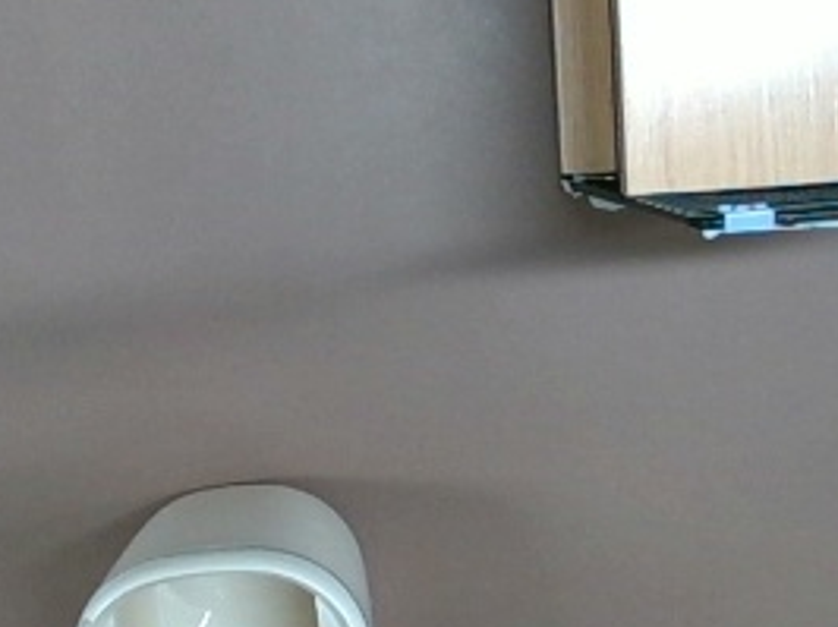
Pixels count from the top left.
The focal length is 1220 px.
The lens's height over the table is 63.2 cm.
